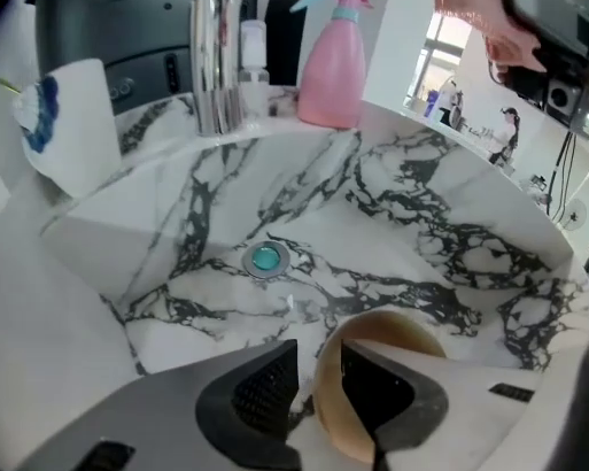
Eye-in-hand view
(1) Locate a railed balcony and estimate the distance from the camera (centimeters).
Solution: Railed balcony not found
(2) Locate the drain and estimate the distance from the camera (centimeters).
Solution: (265, 259), 22.3 cm
(3) From the camera, how far is the marble sink at (435, 237) (centimeters)? Digits only.
Solution: 20.3
